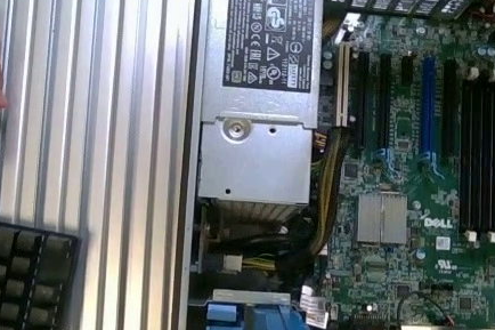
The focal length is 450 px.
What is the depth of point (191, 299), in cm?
25.9
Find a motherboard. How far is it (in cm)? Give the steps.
Location: (481, 178)
Opposite edges: (471, 327), (482, 17)
Apparent span = √((482 − 471)² + (327 − 17)²) = 310 px
Real span ≈ 28.7 cm
Distance = focal length × real span ÷ apparent span = 450 × 28.7 ÷ 310 = 41.7 cm
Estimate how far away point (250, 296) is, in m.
0.253
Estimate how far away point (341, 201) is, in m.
0.397
